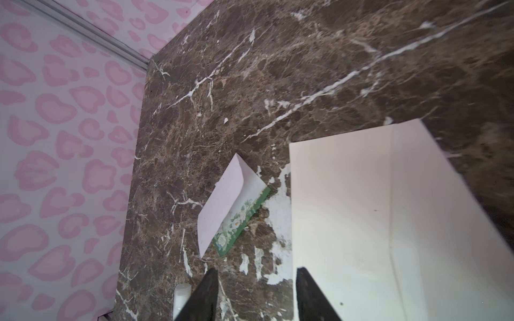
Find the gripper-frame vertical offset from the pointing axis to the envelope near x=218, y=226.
Down by 8.5 centimetres

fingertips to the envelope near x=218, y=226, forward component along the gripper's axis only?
10.8 centimetres

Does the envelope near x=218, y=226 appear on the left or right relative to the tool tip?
Left

